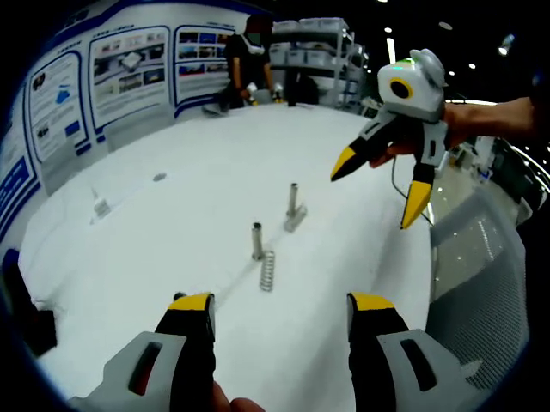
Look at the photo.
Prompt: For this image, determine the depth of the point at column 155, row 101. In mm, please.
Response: 1410 mm

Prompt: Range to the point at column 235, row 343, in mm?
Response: 146 mm

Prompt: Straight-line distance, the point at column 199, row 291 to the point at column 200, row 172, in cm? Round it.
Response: 29 cm

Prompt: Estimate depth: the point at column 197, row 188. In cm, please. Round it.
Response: 35 cm

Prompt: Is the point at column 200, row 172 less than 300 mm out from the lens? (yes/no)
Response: no

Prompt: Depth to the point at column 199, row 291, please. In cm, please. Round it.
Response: 19 cm

